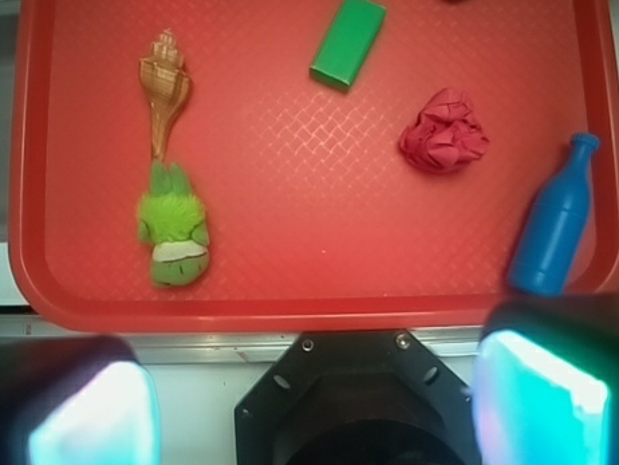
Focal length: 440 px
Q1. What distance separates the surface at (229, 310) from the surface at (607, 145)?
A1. Straight line: 11.0 inches.

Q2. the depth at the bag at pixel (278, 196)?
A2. I don't see the bag anywhere in the frame.

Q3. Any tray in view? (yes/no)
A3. Yes

